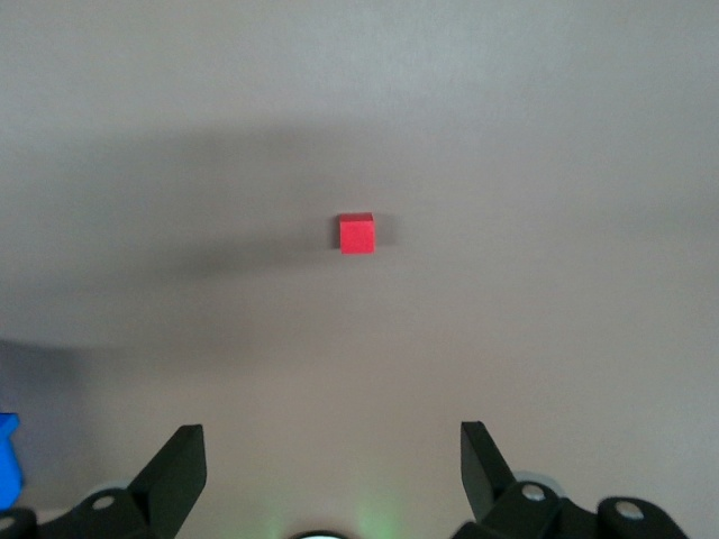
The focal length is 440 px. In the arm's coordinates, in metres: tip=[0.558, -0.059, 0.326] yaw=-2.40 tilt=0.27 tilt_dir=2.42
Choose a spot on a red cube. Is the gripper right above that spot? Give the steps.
Red cube: pixel (355, 225)
Going straight down, the gripper lands at: (339, 213)
Error right in the image ≈ 0.016 m
Error up in the image ≈ -0.005 m
Image right, in the arm's axes = (cos(yaw), sin(yaw)) = (cos(-2.40), sin(-2.40)) = (-0.737, -0.675)
Image up, in the arm's axes = (-sin(yaw), cos(yaw)) = (0.675, -0.737)
Move = error right · image right + error up · image up = 0.016 · (-0.737, -0.675) + (-0.005) · (0.675, -0.737) = (-0.015, -0.007) m
Target = tip + move = (0.558, -0.059) + (-0.015, -0.007) = (0.543, -0.066) m
Length of the move = √((-0.015)² + (-0.007)²) = 0.017 m
Lined up (within 0.02 m)? 0.017 < 0.02, so yes
